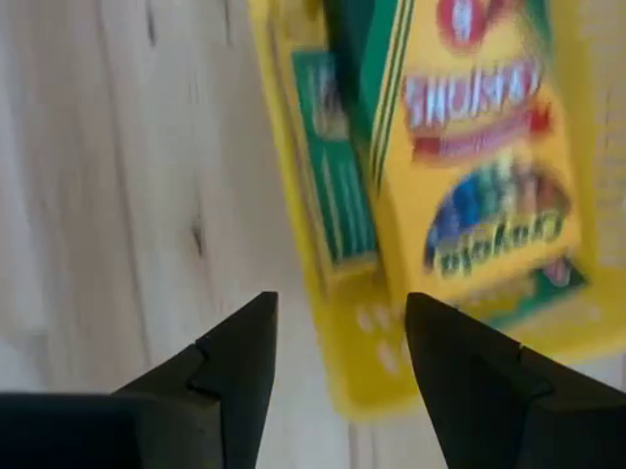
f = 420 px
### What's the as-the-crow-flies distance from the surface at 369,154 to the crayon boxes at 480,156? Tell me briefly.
About 3.6 cm apart.

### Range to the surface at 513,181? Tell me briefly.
13.4 cm.

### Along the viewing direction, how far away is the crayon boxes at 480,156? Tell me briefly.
About 12.9 cm.

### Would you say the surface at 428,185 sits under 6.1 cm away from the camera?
no

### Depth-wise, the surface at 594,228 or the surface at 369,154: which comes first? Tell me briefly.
I'd say the surface at 369,154.

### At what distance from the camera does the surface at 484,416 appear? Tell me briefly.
About 6.9 cm from the camera.

